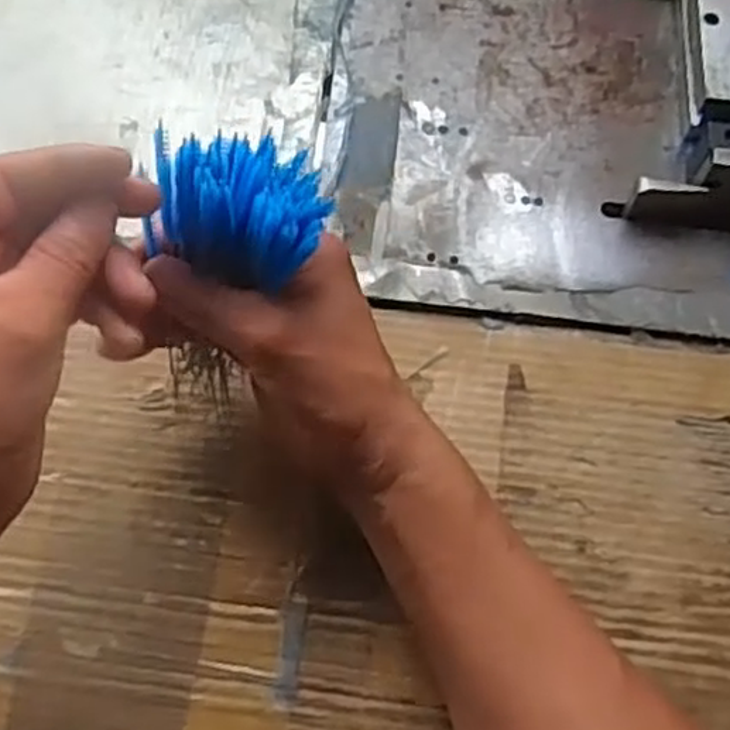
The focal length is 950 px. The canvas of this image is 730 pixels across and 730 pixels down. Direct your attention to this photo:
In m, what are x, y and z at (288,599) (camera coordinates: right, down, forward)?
(-0.035, 0.101, 0.441)

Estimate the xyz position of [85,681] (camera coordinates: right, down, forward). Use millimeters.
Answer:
(-122, 133, 430)

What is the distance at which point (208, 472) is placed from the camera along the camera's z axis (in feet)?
1.515

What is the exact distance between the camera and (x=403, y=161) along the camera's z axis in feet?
1.711

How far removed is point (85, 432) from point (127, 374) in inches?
1.35

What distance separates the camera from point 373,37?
55.5 cm

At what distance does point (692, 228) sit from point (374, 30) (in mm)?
217

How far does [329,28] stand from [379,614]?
0.343 metres

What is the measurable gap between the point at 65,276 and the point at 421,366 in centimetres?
20.6

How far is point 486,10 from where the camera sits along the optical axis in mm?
564

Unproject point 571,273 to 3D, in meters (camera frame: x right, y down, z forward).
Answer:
(0.106, -0.050, 0.497)

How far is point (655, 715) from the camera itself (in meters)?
0.377

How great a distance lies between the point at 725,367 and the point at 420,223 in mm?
169

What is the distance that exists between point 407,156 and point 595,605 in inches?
9.73

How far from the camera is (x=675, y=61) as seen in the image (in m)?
0.546

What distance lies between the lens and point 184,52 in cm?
56.1

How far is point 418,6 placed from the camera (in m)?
0.565

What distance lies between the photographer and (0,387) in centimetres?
31.2
